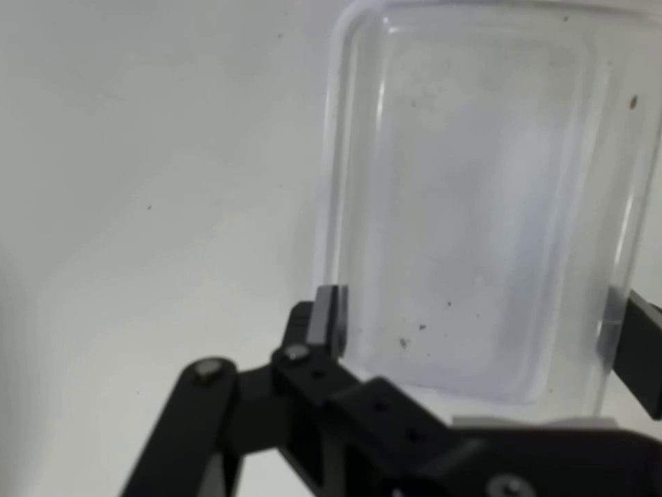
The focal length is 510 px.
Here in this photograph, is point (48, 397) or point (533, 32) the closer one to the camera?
point (533, 32)

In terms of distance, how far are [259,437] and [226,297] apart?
0.134 m

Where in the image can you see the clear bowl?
[460, 179]

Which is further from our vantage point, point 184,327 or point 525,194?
point 184,327

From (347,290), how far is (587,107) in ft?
0.411

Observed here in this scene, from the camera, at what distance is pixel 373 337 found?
0.231 metres

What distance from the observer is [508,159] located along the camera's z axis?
7.94 inches

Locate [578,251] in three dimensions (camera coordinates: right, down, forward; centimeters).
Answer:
(10.4, 0.1, 20.4)

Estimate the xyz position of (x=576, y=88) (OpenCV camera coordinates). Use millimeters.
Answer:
(96, -63, 191)

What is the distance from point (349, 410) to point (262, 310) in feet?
0.506

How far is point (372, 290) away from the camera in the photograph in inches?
8.91

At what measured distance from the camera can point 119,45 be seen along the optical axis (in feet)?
0.736

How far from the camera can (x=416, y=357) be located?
0.750ft

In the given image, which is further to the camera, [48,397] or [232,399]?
[48,397]

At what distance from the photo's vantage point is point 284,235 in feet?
0.757

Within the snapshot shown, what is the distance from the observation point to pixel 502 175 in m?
0.203

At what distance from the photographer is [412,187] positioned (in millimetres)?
212

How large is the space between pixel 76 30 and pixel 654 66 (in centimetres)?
23.6
